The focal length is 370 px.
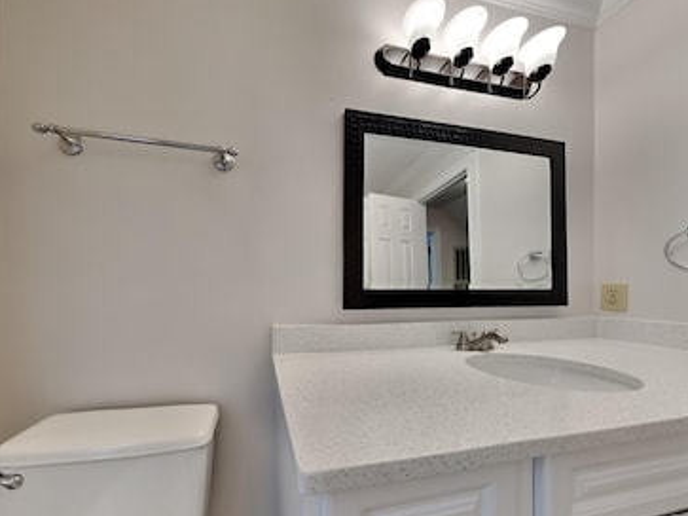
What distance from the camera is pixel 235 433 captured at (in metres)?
0.98

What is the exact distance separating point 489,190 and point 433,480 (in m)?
1.06

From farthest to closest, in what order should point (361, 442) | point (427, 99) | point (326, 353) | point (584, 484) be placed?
point (427, 99) > point (326, 353) > point (584, 484) > point (361, 442)

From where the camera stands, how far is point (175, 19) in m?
0.97

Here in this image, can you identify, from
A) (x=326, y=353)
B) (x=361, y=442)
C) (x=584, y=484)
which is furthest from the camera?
(x=326, y=353)

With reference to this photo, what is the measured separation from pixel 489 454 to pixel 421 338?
70cm

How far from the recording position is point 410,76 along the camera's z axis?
1238 millimetres

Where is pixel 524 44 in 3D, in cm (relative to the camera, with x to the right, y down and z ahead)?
(61, -76, 143)

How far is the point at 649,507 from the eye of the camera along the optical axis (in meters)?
0.63

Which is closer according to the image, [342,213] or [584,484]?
[584,484]

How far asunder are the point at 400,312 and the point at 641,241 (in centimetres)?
87

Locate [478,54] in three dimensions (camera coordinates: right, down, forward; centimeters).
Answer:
(42, -67, 131)

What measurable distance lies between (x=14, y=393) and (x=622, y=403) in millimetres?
1275

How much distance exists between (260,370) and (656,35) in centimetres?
169

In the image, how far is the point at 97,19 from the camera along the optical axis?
2.92 feet

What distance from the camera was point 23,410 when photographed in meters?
0.78

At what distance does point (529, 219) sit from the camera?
1420mm

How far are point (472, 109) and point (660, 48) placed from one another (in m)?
0.62

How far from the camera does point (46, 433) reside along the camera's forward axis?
2.23ft

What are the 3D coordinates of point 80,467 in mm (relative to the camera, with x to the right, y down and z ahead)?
(-511, 402, 624)

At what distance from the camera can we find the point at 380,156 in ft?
3.90

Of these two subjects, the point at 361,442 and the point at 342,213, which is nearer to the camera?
the point at 361,442

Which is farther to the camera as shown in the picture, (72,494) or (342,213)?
(342,213)
